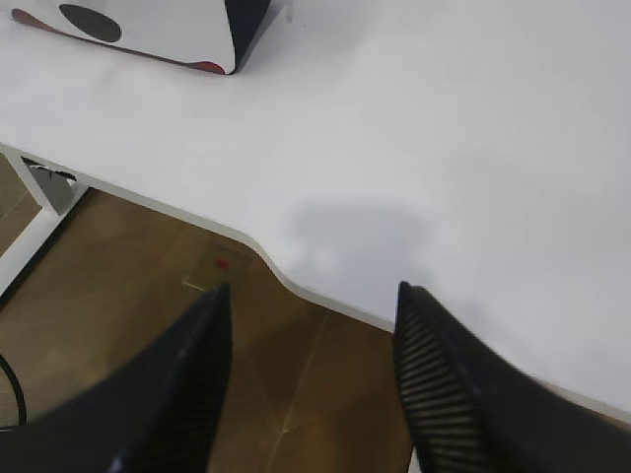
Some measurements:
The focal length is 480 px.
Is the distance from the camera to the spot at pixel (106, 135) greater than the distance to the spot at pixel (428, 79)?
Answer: Nope
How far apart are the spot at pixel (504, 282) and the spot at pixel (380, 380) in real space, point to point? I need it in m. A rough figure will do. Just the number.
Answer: 0.87
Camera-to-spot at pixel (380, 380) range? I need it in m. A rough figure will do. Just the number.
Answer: 1.15
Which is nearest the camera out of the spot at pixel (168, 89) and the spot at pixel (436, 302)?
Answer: spot at pixel (436, 302)
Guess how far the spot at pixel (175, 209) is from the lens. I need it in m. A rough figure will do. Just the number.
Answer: 0.36
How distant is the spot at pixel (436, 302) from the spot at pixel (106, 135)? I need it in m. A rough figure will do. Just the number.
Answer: 0.36
